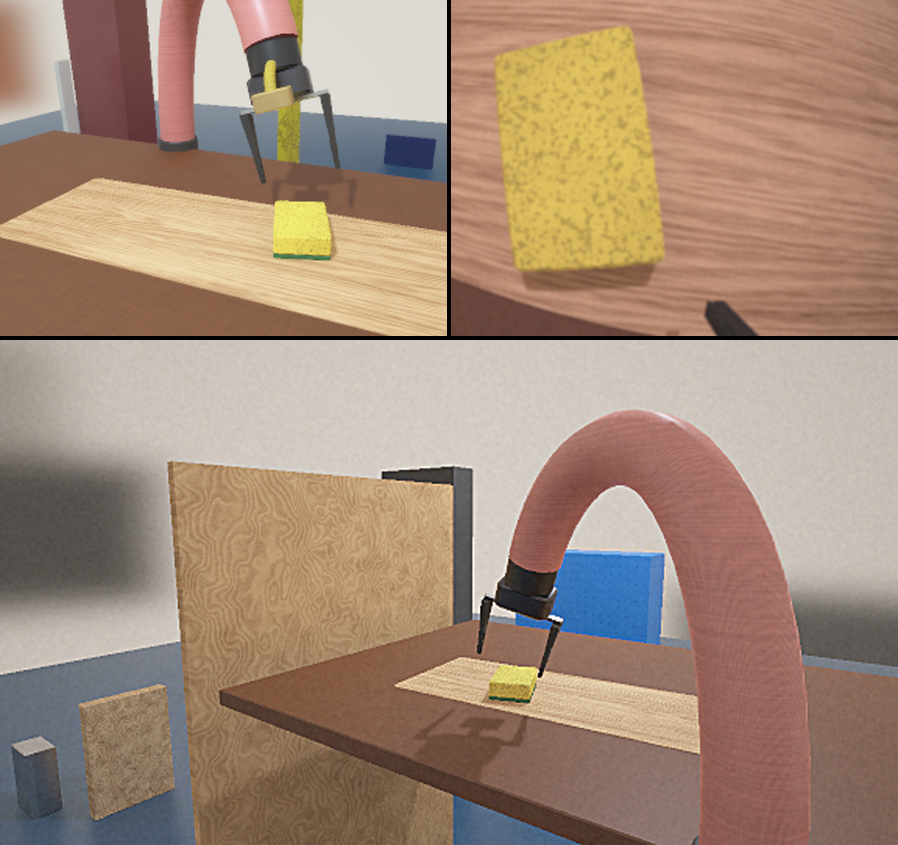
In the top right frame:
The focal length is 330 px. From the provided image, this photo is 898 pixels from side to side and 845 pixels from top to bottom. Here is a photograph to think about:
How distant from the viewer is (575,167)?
13.3 centimetres

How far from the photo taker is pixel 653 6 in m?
0.169

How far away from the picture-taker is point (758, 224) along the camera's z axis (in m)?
0.168

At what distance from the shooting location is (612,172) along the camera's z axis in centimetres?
13.3

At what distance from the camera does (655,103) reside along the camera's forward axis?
0.548ft

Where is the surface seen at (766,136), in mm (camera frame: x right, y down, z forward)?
(49, -16, 170)

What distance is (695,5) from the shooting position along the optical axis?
17.0cm

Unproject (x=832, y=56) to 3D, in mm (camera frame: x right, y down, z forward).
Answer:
(98, -62, 174)

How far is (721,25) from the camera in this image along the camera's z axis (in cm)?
17.1

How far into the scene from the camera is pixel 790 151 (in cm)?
17.0

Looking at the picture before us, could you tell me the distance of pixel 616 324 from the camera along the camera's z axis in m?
0.162

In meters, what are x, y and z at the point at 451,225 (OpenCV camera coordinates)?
(-0.128, 0.036, 0.158)
